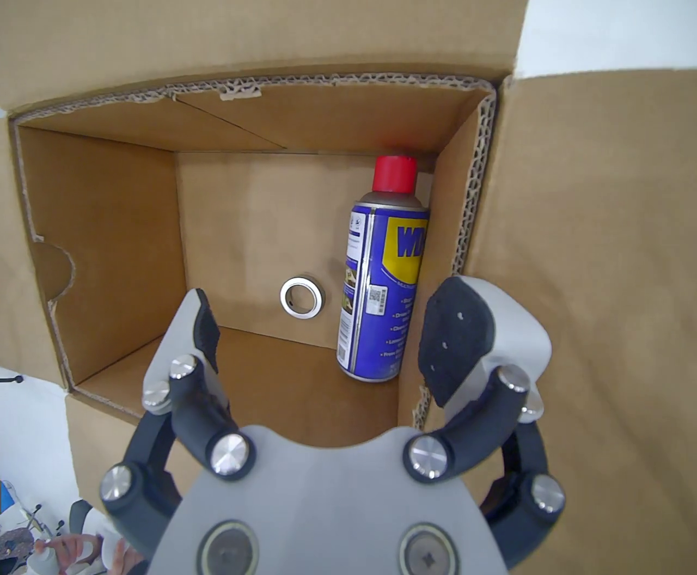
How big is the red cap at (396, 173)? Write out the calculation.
Actual span ≈ 3.3 cm
Endpoints: (374, 172), (416, 175)
Apparent span = √((416 − 374)² + (175 − 172)²) = 42 px
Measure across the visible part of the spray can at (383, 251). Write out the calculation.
Actual span ≈ 19.5 cm
Endpoints: (365, 380), (398, 156)
Apparent span = √((398 − 365)² + (380 − 156)²) = 226 px
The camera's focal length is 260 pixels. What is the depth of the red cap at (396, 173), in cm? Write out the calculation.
Distance = focal length × actual span / apparent span = 260 × 3.3 / 42 = 20.4 cm
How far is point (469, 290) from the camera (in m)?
0.09
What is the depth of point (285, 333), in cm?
33.1
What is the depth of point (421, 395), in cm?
14.2
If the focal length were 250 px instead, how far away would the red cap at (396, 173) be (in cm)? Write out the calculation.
Distance = focal length × actual span / apparent span = 250 × 3.3 / 42 = 19.6 cm
